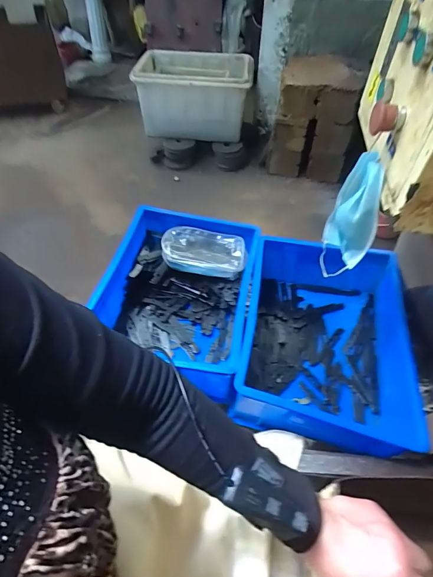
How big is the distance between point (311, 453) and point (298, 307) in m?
0.345

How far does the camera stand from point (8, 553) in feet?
0.631

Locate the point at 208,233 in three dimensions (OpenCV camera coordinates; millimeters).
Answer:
(-19, -133, 836)

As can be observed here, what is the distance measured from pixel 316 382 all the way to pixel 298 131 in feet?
5.222

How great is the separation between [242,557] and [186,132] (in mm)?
2273

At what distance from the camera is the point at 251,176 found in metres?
2.126

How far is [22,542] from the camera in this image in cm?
20.0

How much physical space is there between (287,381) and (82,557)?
0.528 metres

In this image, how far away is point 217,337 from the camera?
75.4cm

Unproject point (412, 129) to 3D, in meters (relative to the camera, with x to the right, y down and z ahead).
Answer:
(0.220, -0.178, 0.384)

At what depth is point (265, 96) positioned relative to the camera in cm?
227.5

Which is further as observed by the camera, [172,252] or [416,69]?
[172,252]

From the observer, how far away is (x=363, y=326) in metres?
0.774

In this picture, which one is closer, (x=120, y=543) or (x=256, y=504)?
(x=256, y=504)

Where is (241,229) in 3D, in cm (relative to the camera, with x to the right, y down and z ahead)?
(6.1, -14.3, 82.7)

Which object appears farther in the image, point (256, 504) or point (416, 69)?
point (416, 69)

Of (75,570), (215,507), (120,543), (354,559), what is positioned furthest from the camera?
(215,507)

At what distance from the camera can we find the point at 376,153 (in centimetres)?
45.2

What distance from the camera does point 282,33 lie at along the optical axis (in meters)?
1.930

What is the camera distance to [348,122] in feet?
6.165

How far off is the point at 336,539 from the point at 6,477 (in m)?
0.305

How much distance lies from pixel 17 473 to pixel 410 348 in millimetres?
687

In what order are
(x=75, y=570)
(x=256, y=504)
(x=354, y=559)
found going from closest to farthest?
1. (x=75, y=570)
2. (x=256, y=504)
3. (x=354, y=559)
